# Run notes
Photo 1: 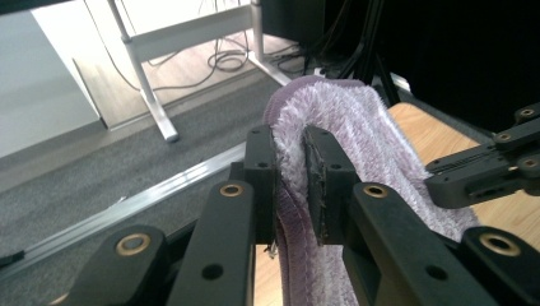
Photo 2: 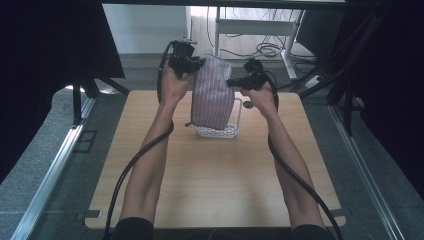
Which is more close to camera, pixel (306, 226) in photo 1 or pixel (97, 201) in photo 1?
Pixel (306, 226) in photo 1.
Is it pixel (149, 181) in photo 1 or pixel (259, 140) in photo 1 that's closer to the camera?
Pixel (259, 140) in photo 1.
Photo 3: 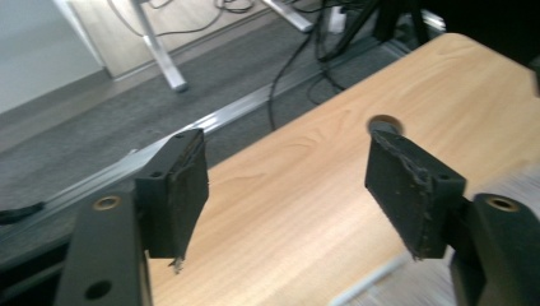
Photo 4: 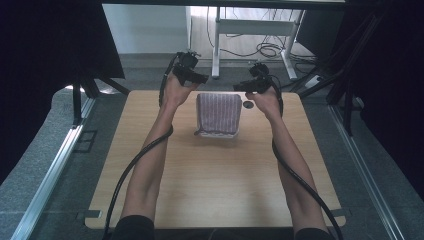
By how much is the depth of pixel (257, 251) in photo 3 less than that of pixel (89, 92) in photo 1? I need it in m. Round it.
1.4 meters.
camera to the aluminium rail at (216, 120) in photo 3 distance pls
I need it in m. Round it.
1.2 meters.
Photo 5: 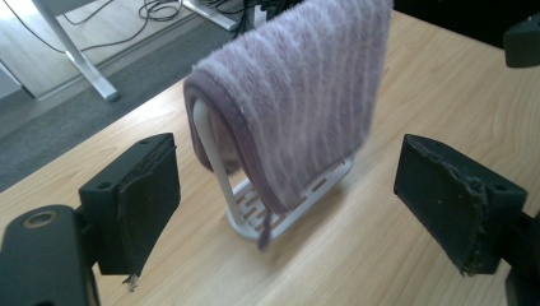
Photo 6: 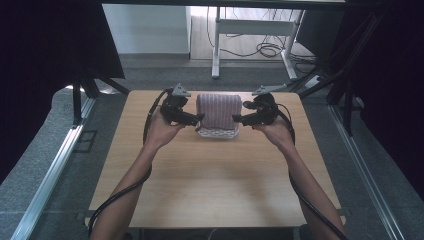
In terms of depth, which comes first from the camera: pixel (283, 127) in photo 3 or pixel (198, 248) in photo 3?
Pixel (198, 248) in photo 3.
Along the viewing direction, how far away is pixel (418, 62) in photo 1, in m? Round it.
1.3 meters.
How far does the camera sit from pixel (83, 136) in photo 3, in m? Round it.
1.2 meters.
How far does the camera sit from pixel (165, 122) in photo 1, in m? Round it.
1.4 meters.
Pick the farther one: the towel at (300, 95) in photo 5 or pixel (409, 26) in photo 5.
Pixel (409, 26) in photo 5.
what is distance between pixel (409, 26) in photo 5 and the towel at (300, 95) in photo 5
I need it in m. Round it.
0.4 meters.
